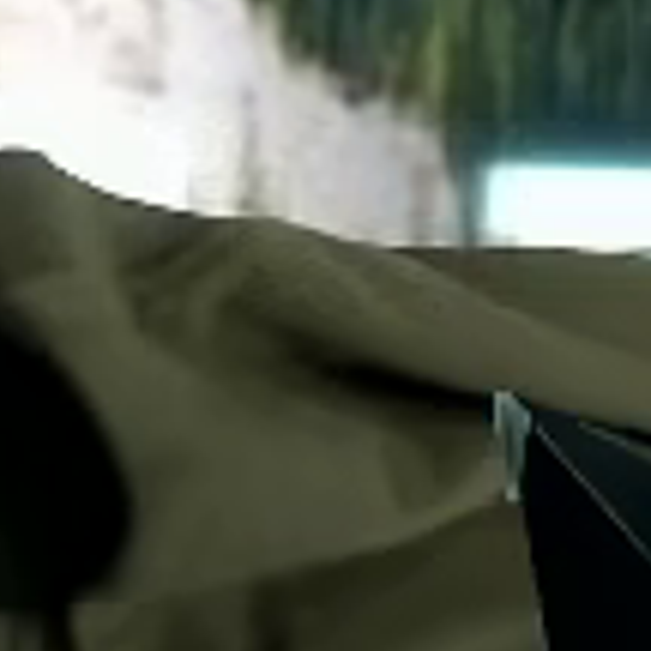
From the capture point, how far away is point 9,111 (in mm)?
247

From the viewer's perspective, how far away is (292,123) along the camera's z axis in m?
0.295

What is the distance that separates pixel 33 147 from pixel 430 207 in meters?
0.106

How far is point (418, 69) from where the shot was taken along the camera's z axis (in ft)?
1.056

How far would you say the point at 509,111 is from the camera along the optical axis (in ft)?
1.133

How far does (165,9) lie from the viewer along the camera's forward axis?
0.271m

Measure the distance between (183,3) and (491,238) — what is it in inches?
3.99

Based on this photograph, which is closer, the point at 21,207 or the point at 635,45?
the point at 21,207

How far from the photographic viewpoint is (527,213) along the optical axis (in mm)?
350

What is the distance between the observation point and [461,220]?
0.333 metres

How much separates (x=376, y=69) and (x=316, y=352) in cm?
7.0

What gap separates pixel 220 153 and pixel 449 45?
0.075 metres

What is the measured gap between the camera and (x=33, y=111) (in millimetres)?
250

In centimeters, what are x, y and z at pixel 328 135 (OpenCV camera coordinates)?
(0.1, -4.0, 30.2)

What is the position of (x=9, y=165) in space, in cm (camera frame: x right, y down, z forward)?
(-5.4, -2.7, 24.3)

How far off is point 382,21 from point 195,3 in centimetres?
5.3

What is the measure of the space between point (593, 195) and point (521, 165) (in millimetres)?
29

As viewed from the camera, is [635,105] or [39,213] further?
[635,105]

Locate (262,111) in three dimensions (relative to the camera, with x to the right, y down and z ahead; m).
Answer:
(-0.013, -0.043, 0.289)

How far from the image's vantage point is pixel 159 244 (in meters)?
0.266
